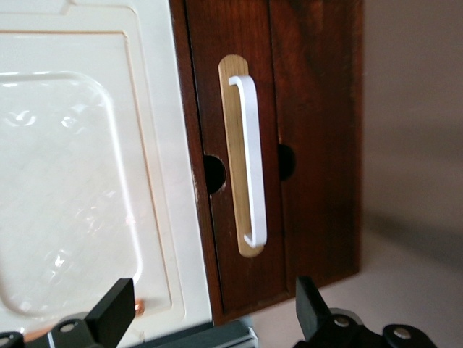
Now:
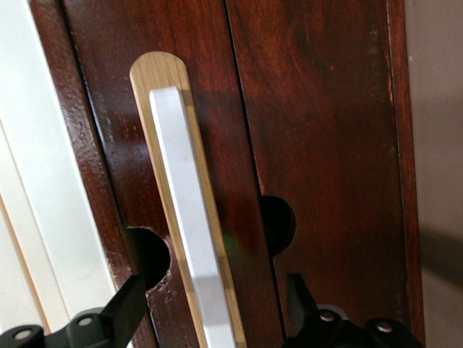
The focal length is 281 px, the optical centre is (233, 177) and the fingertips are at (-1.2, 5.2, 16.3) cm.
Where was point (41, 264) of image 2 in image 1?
[156, 171]
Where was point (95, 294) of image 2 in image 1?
[182, 193]
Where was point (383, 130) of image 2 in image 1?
[347, 113]
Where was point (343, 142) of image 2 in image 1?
[326, 118]
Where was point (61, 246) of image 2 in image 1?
[168, 161]
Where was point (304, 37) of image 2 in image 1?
[310, 55]
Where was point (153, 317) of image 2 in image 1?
[213, 211]
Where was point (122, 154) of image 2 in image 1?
[208, 110]
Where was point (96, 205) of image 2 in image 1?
[191, 139]
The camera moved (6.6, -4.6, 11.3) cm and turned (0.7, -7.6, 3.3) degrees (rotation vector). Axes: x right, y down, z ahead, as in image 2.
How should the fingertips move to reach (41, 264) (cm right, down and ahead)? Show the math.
In image 1: (156, 171)
Lens distortion: small
With the camera's turn undone = (156, 171) rotated by (-0.7, 7.6, -3.3) degrees = (195, 178)
Shift in x = 195 - 41 = 154 px
Pixels from centre = 195 - 233 = -38 px
Depth = (focal length * move right - pixels from centre * move ahead) / shift = (281 * 6.6 - (-38) * 11.3) / 154 = (1854.6 - (-429.4)) / 154 = 2284 / 154 = 14.8 cm
Right of the camera = (x - centre x) * depth / focal length = (41 - 233) * 14.8 / 281 = -10.1 cm
Down from the camera = (y - centre y) * depth / focal length = (264 - 177) * 14.8 / 281 = 4.6 cm
Offset = (right, down, depth) - fingertips = (-10.1, 4.6, 14.8) - (-1.2, 5.2, 16.3) = (-8.9, -0.6, -1.5) cm
Is that point where the fingertips would close? no
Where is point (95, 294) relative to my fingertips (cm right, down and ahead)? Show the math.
In image 1: (182, 193)
Lens distortion: small
With the camera's turn undone = (182, 193) rotated by (-0.7, 7.6, -3.3) degrees = (221, 198)
Shift in x = 221 - 95 = 126 px
Pixels from centre = 221 - 233 = -12 px
Depth = (focal length * move right - pixels from centre * move ahead) / shift = (281 * 6.6 - (-12) * 11.3) / 126 = (1854.6 - (-135.6)) / 126 = 1990.2 / 126 = 15.8 cm
Right of the camera = (x - centre x) * depth / focal length = (95 - 233) * 15.8 / 281 = -7.8 cm
Down from the camera = (y - centre y) * depth / focal length = (294 - 177) * 15.8 / 281 = 6.6 cm
Offset = (right, down, depth) - fingertips = (-7.8, 6.6, 15.8) - (-1.2, 5.2, 16.3) = (-6.6, 1.4, -0.5) cm
Is that point where the fingertips would close? no
